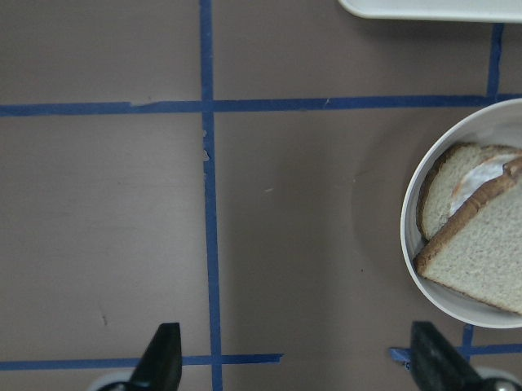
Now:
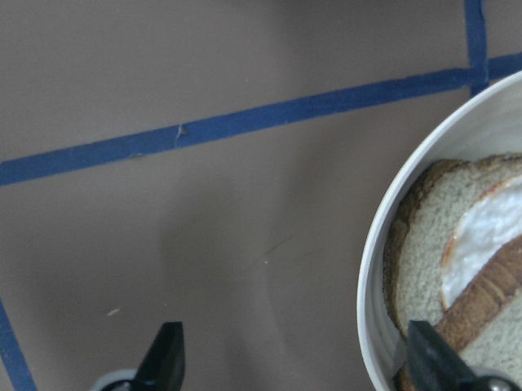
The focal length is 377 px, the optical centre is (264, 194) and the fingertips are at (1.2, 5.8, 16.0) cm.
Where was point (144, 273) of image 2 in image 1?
[289, 172]
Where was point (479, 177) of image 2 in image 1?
[481, 153]
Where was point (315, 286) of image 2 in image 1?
[377, 201]
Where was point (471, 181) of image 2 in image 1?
[476, 154]
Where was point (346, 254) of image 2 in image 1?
[398, 186]
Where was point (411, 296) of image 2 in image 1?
[432, 211]
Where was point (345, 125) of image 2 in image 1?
[412, 114]
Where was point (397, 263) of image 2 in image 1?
[427, 191]
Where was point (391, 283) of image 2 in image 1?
[422, 202]
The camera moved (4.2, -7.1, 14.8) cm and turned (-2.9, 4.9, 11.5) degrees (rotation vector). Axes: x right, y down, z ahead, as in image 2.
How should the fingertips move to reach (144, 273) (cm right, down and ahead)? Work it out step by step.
Match in image 1: (289, 172)
Lens distortion: small
With the camera's turn undone = (289, 172) rotated by (2.9, -4.9, -11.5) degrees = (250, 152)
Shift in y = 152 - 273 = -121 px
Pixels from centre = 152 - 194 = -42 px
Depth = (focal length * move down - pixels from centre * move ahead) / shift = (377 * (-7.1) - (-42) * 14.8) / (-121) = (-2676.7 - (-621.6)) / (-121) = -2055.1 / (-121) = 17.0 cm
Right of the camera = (x - centre x) * depth / focal length = (144 - 264) * 17.0 / 377 = -5.4 cm
Down from the camera = (y - centre y) * depth / focal length = (273 - 194) * 17.0 / 377 = 3.6 cm
Offset = (right, down, depth) - fingertips = (-5.4, 3.6, 17.0) - (1.2, 5.8, 16.0) = (-6.6, -2.2, 1.0) cm
Would closing now pinch that exact spot? no
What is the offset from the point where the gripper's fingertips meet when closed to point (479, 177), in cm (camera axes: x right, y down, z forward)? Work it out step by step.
Match in image 1: (481, 153)
Lens distortion: small
With the camera's turn undone = (481, 153) rotated by (2.9, -4.9, -11.5) degrees = (428, 98)
Shift in y = 98 - 177 = -79 px
Pixels from centre = 98 - 194 = -96 px
Depth = (focal length * move down - pixels from centre * move ahead) / shift = (377 * (-7.1) - (-96) * 14.8) / (-79) = (-2676.7 - (-1420.8)) / (-79) = -1255.9 / (-79) = 15.9 cm
Right of the camera = (x - centre x) * depth / focal length = (479 - 264) * 15.9 / 377 = 9.1 cm
Down from the camera = (y - centre y) * depth / focal length = (177 - 194) * 15.9 / 377 = -0.7 cm
Offset = (right, down, depth) - fingertips = (9.1, -0.7, 15.9) - (1.2, 5.8, 16.0) = (7.9, -6.5, -0.1) cm
Would closing now pinch that exact spot? no
